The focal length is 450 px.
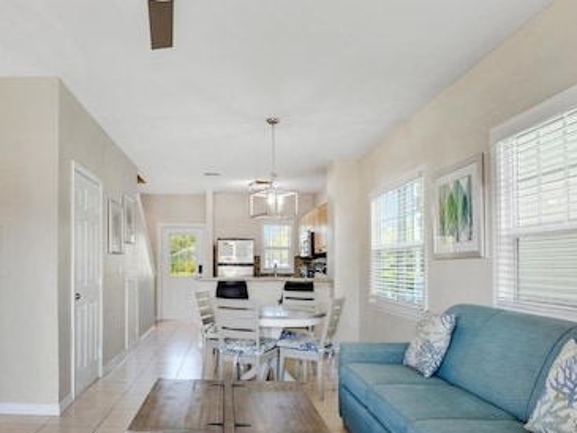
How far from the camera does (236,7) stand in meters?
2.61

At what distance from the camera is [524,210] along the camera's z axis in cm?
311

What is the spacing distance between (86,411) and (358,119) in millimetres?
3712

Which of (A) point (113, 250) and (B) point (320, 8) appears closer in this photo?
(B) point (320, 8)

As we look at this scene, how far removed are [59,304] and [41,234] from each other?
0.57 meters

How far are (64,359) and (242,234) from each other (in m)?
6.08

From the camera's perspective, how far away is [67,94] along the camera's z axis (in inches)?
139

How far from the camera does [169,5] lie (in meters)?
2.01

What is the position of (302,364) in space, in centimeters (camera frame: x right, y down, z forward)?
(13, 163, 493)

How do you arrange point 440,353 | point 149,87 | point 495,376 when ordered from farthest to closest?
1. point 149,87
2. point 440,353
3. point 495,376

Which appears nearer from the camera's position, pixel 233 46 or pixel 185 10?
pixel 185 10

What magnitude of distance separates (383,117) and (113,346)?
381cm

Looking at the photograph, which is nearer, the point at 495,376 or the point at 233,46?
the point at 495,376

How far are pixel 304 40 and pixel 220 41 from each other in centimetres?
54

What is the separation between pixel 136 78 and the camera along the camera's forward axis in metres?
3.42

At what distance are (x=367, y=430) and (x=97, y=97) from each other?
3296 millimetres

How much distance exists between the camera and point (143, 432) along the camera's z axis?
6.13 feet

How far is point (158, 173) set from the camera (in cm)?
696

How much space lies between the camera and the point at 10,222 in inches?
127

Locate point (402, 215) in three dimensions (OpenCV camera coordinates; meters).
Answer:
(1.16, 0.01, 5.07)

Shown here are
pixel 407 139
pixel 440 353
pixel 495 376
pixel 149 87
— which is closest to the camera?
pixel 495 376

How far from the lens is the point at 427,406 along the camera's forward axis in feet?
7.62

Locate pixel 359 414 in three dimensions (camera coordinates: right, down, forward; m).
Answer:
(0.43, 1.24, 2.84)
